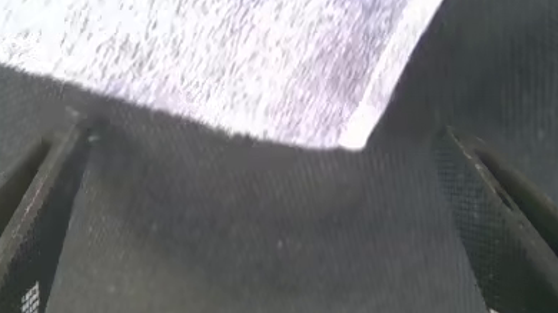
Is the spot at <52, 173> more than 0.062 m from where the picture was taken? Yes.
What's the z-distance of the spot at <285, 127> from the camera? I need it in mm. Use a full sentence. The range from the camera to the spot at <285, 127> is 130 mm.
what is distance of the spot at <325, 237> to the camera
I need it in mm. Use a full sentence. The camera sees the spot at <325, 237> at a depth of 151 mm.
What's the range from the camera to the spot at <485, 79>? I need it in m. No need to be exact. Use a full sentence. The estimated depth of the spot at <485, 79> from the camera is 0.13 m.
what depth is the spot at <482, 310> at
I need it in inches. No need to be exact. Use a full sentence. The camera sees the spot at <482, 310> at a depth of 7 in.
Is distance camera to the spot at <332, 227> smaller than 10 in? Yes.
